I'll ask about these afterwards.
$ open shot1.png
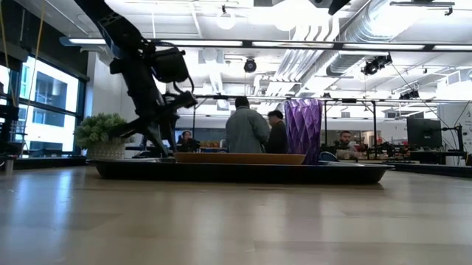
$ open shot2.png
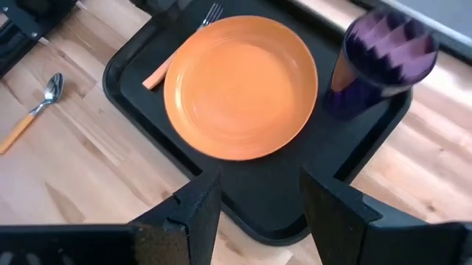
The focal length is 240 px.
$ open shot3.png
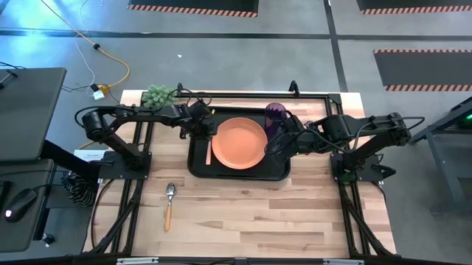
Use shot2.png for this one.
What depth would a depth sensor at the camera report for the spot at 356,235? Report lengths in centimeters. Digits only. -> 6.2
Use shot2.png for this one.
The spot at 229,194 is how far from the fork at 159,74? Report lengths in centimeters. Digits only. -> 24.8
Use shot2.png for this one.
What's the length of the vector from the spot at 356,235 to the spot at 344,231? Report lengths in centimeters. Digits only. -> 0.6
